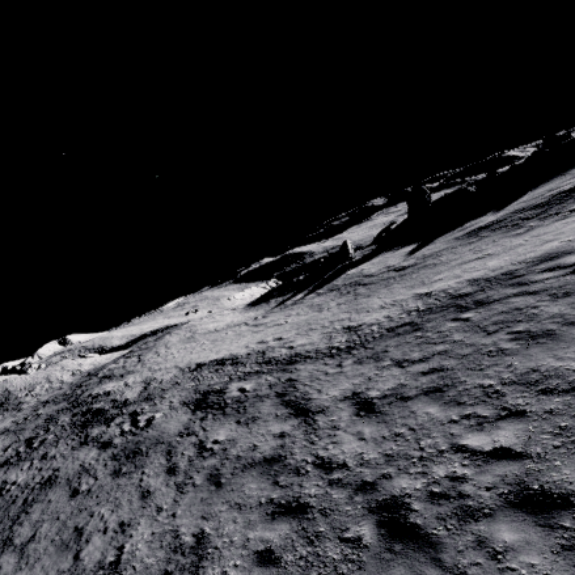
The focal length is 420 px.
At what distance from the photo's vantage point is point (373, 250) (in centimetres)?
4794

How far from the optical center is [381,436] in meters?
8.57

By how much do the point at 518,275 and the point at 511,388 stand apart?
8231 millimetres

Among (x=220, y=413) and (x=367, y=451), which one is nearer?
(x=367, y=451)

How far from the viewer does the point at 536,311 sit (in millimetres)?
10941

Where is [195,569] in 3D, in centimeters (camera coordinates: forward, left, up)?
(743, 164, -504)

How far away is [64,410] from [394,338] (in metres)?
21.4

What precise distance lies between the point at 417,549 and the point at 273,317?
86.9 ft

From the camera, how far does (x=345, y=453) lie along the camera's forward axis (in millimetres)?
8564

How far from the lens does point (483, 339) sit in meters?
10.8

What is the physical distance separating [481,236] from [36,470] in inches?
1076

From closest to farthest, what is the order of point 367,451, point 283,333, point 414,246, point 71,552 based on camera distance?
1. point 367,451
2. point 71,552
3. point 283,333
4. point 414,246

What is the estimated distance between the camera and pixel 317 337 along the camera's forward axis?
19.5m

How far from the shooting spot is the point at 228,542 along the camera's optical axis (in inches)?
302

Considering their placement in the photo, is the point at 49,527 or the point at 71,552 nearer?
the point at 71,552

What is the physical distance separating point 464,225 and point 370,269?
8874 mm

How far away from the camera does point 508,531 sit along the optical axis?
5.09 metres

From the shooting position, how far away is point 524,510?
5.27 m

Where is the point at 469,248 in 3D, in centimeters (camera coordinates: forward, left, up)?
(2518, -1094, 231)

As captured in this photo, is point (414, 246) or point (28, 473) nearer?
point (28, 473)

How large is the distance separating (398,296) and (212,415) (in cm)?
1100

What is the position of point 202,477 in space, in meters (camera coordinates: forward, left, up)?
(10.73, 2.19, -4.91)

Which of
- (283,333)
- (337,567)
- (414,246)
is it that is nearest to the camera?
(337,567)
